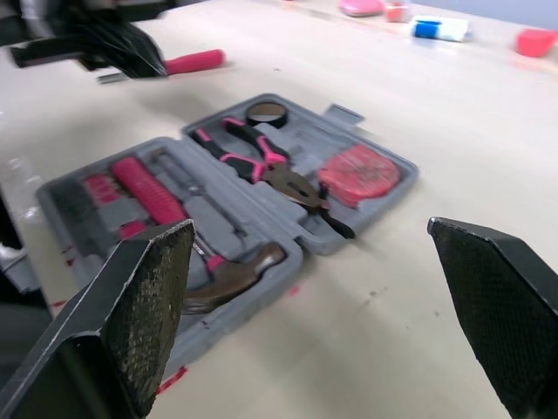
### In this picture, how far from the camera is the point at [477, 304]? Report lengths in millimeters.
about 78 mm

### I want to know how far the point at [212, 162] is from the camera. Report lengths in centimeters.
about 28.9 cm

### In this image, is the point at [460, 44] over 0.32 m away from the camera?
yes

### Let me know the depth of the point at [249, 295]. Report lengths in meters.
about 0.198 m

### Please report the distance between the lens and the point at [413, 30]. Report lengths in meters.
about 0.540 m

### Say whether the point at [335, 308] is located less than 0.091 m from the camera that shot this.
no

